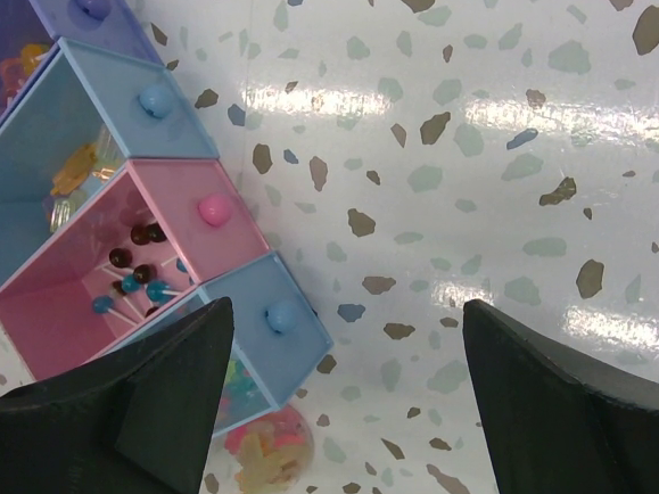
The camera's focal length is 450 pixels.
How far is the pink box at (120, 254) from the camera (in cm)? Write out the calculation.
Physical span ~ 18.0 cm
Edge pixels: (4, 326), (233, 186)
Span in pixels = sqrt((233 - 4)**2 + (326 - 186)**2) = 268 px
Depth = focal length * physical span / span in pixels = 450 * 18.0 / 268 = 30.2 cm
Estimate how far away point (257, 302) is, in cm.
25.3
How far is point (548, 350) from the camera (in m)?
0.098
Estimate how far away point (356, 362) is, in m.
0.289
